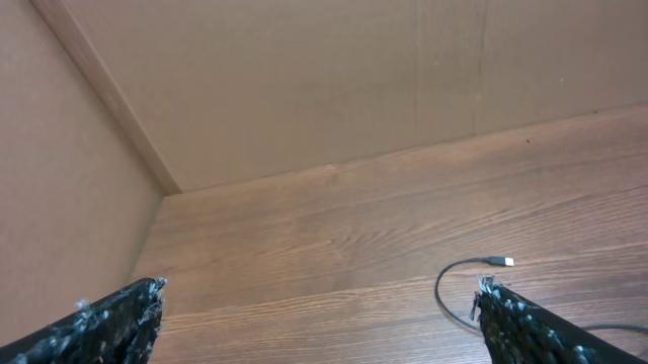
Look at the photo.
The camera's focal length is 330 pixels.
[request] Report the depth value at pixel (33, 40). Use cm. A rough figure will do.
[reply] 64 cm.
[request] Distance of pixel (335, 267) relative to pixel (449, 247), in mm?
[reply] 223 mm.
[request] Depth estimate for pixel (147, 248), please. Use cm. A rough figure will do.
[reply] 80 cm.
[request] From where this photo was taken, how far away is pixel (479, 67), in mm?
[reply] 737 mm.
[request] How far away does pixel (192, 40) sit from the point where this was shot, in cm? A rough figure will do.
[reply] 67 cm.
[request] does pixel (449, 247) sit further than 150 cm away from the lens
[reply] No.
